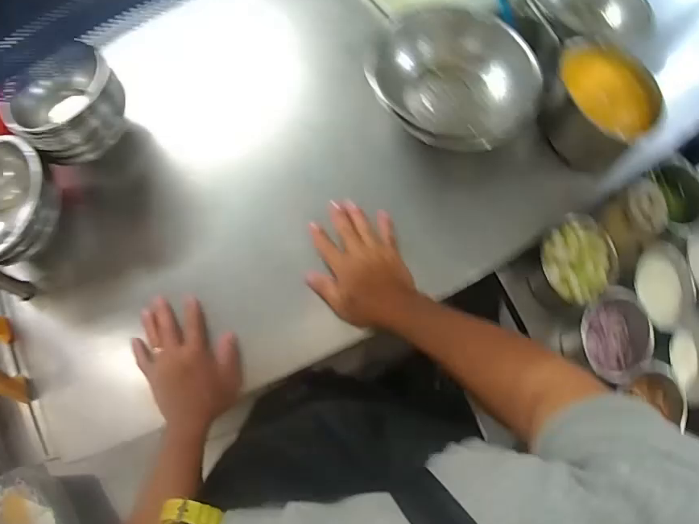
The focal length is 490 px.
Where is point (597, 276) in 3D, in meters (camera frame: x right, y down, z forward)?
(0.362, 0.029, 0.654)

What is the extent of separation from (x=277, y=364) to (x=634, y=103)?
2.103 ft

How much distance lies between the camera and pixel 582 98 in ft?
2.050

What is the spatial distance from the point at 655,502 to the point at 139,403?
2.023 feet

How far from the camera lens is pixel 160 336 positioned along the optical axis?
0.585 m

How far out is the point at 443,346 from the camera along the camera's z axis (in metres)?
0.524

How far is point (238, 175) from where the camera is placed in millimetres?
708

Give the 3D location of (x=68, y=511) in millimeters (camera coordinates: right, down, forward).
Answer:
(-652, 635, 946)

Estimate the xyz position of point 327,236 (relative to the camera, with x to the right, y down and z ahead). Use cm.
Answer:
(-2.9, -3.4, 64.5)

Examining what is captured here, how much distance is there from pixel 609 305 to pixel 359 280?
393 millimetres

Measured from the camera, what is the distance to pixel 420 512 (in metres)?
0.237

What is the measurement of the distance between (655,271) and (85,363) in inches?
33.62

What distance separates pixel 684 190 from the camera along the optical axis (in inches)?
28.06

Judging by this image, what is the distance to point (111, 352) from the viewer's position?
2.065 feet

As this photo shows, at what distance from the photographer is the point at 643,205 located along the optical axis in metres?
0.576

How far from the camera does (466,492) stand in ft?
0.768
